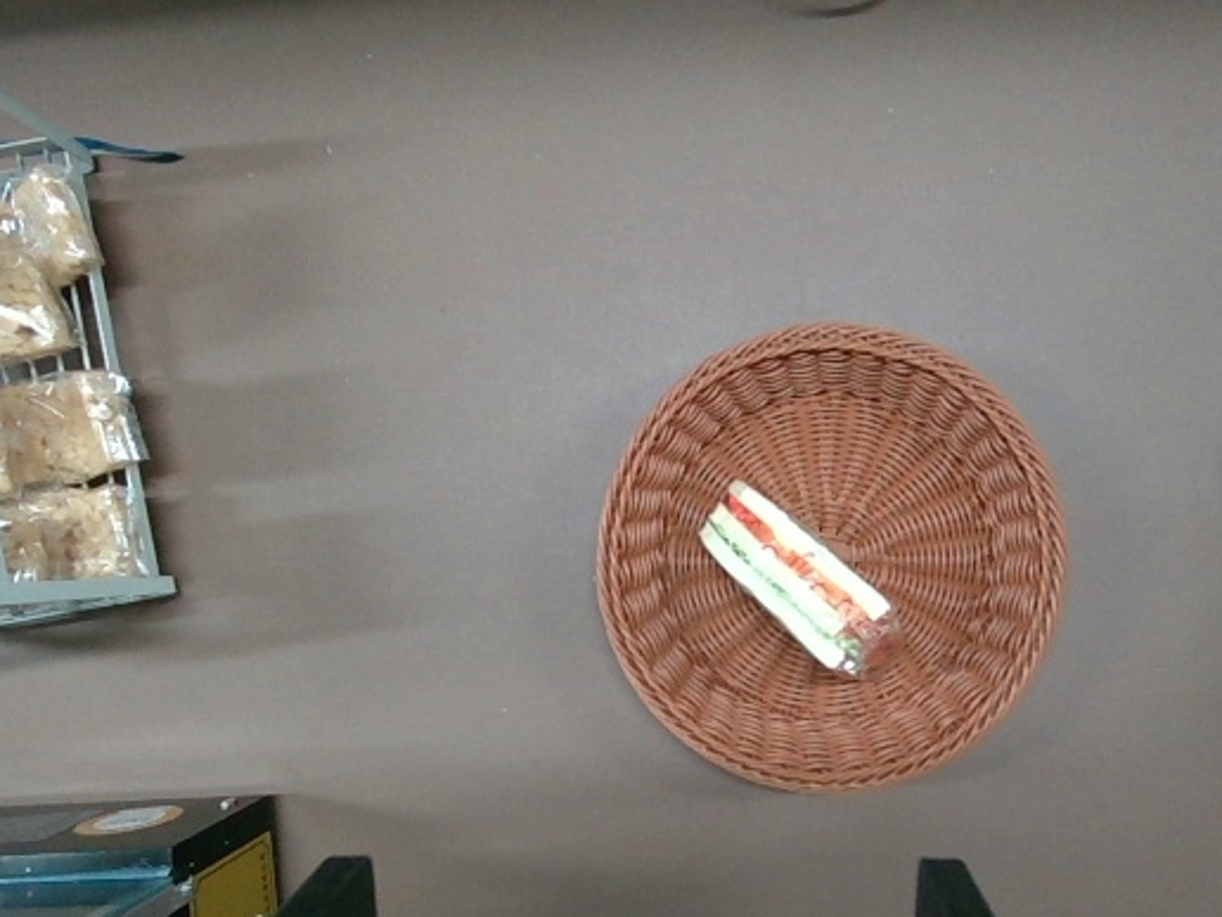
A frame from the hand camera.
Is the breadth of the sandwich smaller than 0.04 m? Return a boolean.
False
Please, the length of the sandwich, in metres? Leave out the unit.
0.136
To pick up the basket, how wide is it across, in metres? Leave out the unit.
0.297
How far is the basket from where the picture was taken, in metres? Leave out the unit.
0.611
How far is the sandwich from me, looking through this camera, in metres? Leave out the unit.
0.561
